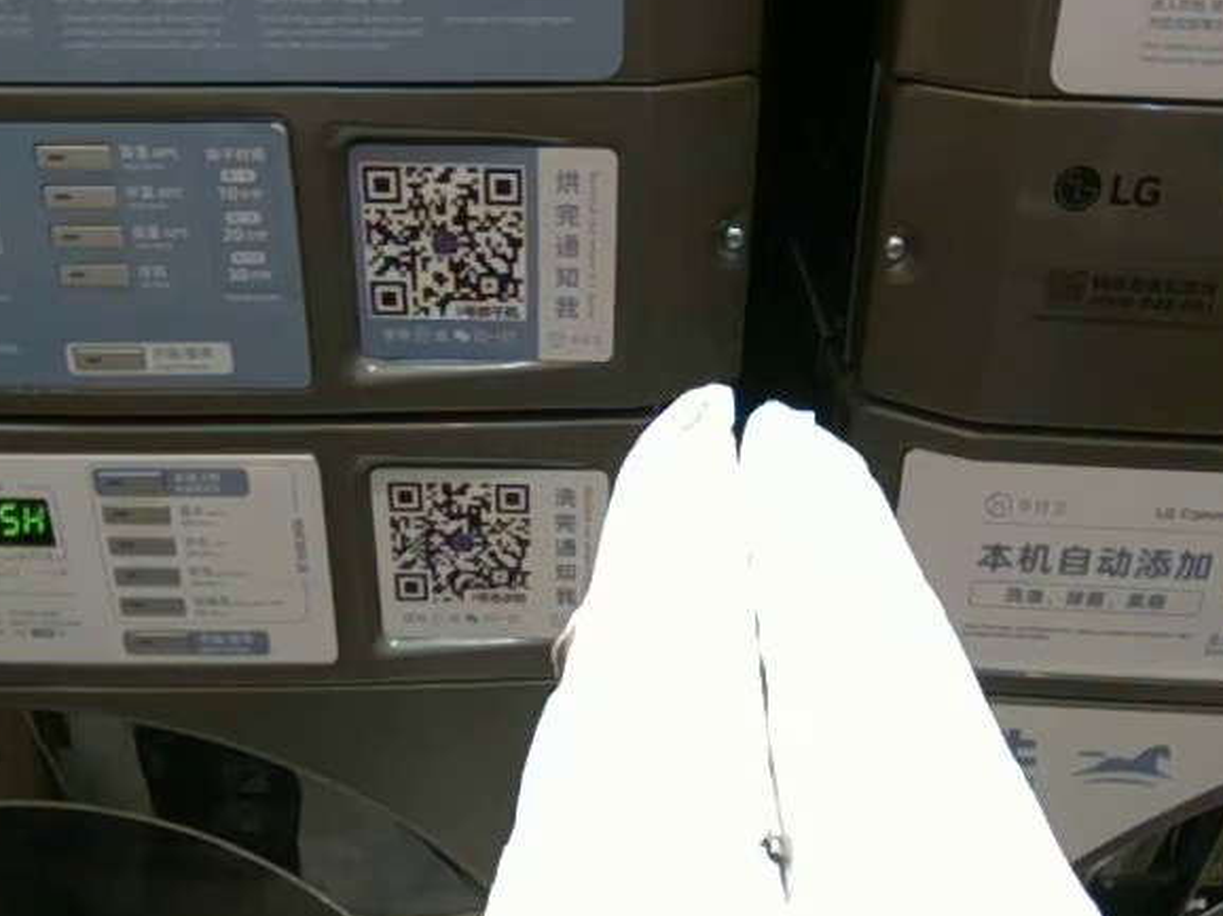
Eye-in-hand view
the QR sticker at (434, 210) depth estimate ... 53 centimetres
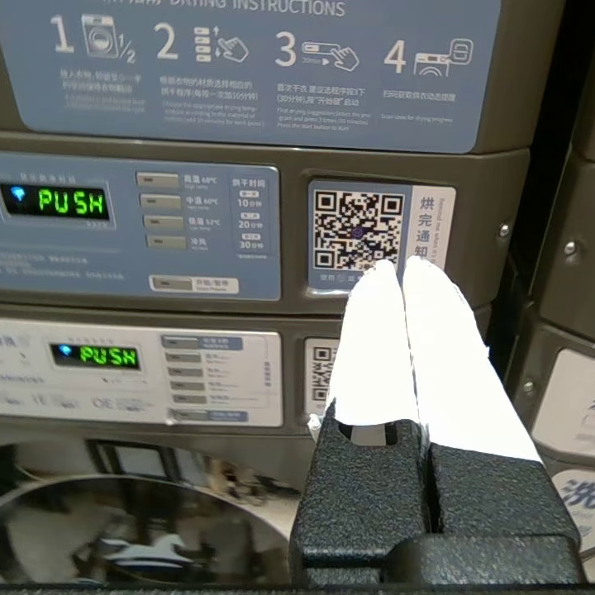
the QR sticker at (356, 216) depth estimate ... 37 centimetres
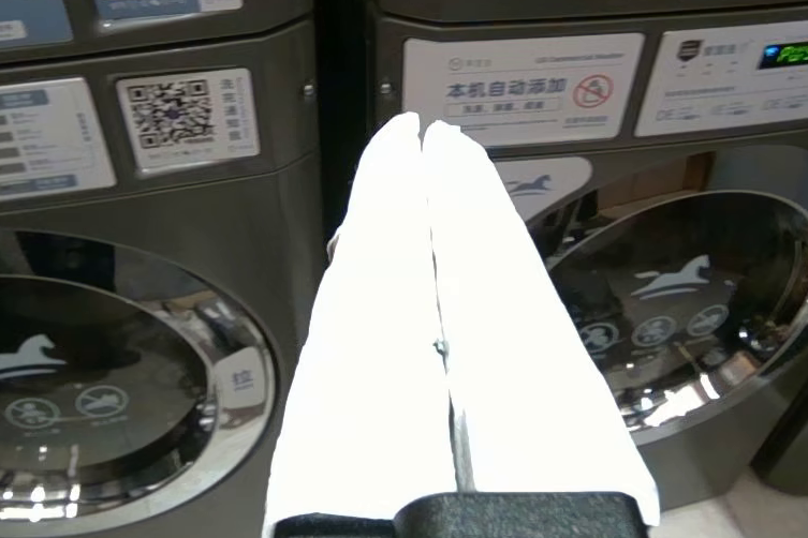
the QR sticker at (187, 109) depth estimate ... 56 centimetres
